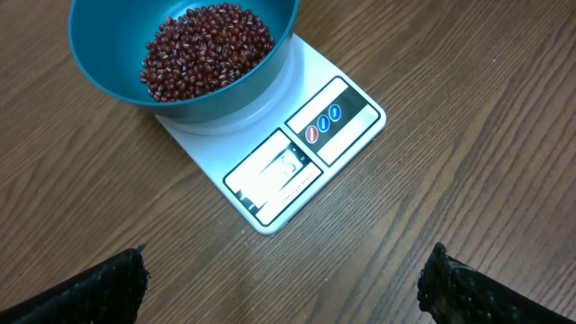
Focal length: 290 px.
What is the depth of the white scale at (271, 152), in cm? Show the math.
Real size ~ 15.1 cm
Edge pixels: (211, 180), (331, 63)
Size in the image = sqrt((331 - 211)**2 + (180 - 63)**2) = 168 px
Distance = focal length * real size / size in the image = 290 * 15.1 / 168 = 26.1 cm
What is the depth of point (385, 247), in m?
0.240
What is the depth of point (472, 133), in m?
0.261
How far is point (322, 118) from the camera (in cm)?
25.8
